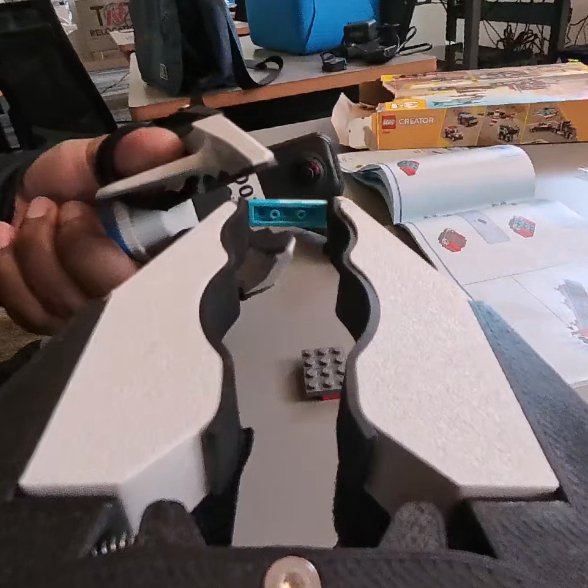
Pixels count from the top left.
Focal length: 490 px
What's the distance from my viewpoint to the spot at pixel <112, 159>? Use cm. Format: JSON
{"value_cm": 20.0}

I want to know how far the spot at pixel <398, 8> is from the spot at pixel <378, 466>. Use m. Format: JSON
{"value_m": 1.601}

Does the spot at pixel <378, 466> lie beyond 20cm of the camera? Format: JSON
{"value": false}

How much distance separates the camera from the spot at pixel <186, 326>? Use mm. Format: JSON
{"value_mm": 89}

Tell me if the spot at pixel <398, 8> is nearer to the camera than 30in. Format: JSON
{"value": false}

